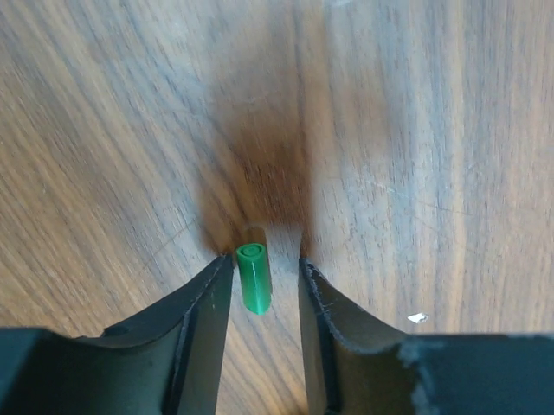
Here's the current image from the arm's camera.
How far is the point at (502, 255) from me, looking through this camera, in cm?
15 centimeters
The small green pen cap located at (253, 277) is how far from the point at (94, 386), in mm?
98 millimeters
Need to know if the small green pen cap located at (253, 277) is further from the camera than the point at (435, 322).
no
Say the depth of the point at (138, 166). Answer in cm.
13 centimeters
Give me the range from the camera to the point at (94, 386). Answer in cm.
4 centimeters
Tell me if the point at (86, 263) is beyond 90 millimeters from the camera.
yes
